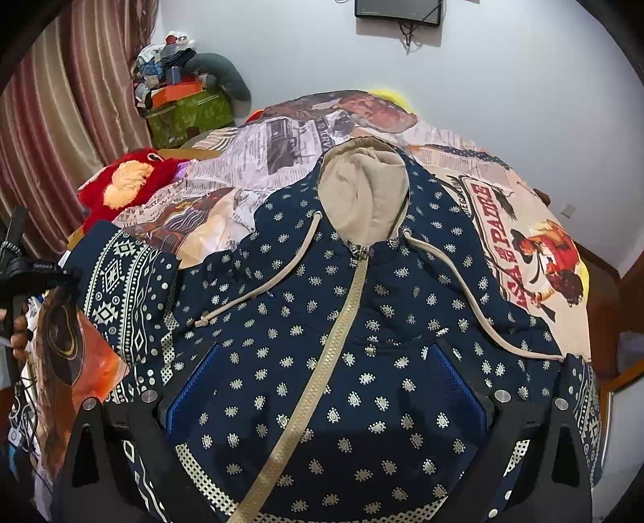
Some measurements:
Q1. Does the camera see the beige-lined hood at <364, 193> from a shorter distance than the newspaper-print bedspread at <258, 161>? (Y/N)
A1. Y

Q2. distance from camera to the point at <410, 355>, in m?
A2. Around 0.190 m.

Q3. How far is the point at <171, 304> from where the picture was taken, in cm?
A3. Looks like 27.2 cm.

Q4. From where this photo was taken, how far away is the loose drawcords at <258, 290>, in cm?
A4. Somewhere near 25.0 cm.

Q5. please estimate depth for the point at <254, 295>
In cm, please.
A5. It's about 25.4 cm away.

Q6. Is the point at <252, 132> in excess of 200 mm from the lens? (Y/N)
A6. Y

